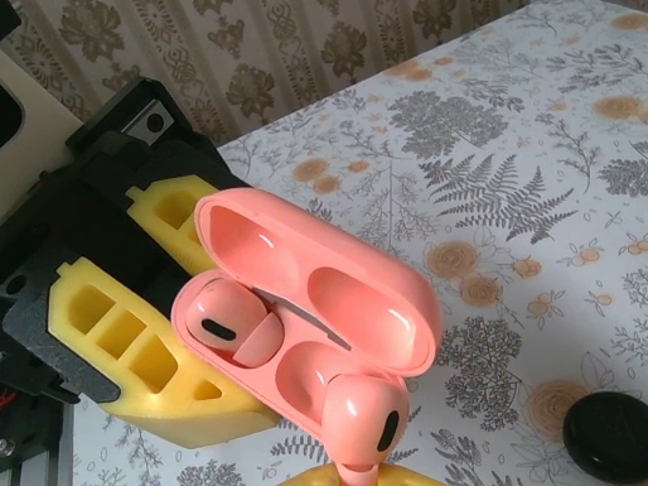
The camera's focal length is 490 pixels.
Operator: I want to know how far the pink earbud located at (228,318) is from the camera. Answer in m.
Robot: ~0.104 meters
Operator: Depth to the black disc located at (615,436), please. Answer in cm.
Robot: ~24.9 centimeters
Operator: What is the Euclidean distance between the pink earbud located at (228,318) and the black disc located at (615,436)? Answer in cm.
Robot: ~22.5 centimeters
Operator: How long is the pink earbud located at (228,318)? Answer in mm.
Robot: ~21 millimeters
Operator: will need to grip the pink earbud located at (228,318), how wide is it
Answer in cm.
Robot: ~1.5 centimeters
